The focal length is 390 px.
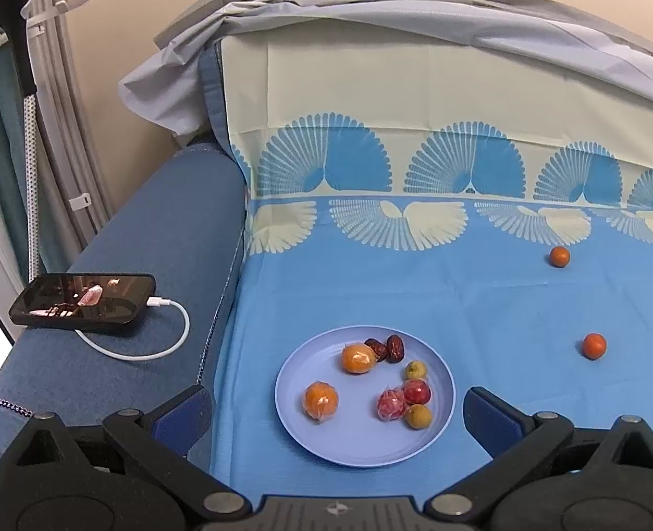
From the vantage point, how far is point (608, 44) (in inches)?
24.18

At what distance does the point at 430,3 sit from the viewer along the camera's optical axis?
62.6 cm

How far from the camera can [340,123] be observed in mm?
725

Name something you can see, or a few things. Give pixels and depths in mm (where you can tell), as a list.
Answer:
- patterned sheet (456, 287): 590 mm
- pale blue plate (300, 433): 384 mm
- phone (84, 302): 327 mm
- garment steamer stand (17, 50)

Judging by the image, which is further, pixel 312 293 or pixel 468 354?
pixel 312 293

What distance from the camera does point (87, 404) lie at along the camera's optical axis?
25.8 cm

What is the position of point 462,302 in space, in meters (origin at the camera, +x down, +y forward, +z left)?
(0.054, 0.559, -0.205)

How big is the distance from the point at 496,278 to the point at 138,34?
3.253 feet

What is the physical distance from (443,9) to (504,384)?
26.73 inches

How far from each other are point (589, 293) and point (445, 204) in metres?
0.348

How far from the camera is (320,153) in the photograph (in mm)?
741

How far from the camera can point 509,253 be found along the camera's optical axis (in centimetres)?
64.6

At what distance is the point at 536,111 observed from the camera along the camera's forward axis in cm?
70.6

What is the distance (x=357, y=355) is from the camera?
45.0 cm

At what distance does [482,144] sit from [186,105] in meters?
0.623

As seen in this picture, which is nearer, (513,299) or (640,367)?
(640,367)

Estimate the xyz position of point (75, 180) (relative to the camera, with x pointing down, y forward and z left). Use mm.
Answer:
(-202, 734, 569)
